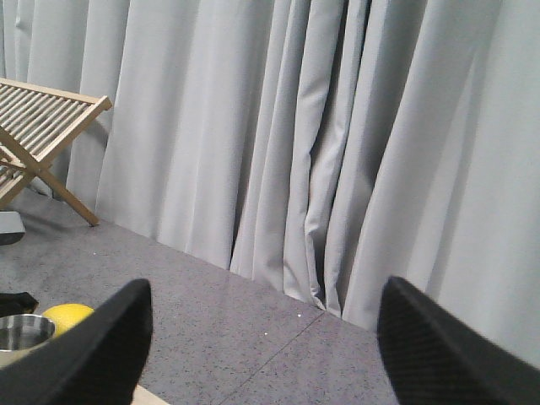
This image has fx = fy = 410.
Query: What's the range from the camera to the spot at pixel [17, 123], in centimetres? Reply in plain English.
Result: From the viewpoint of this photo, the spot at pixel [17, 123] is 87.7 centimetres away.
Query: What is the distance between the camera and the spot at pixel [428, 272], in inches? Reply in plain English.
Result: The spot at pixel [428, 272] sits 24.7 inches from the camera.
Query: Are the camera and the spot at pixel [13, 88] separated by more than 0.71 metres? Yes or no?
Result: Yes
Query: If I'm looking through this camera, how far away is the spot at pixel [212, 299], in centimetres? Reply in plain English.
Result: From the lens, the spot at pixel [212, 299] is about 66.5 centimetres away.
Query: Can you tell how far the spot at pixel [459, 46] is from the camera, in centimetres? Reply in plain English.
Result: The distance between the lens and the spot at pixel [459, 46] is 58.4 centimetres.
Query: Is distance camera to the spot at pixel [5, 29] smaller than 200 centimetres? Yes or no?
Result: Yes
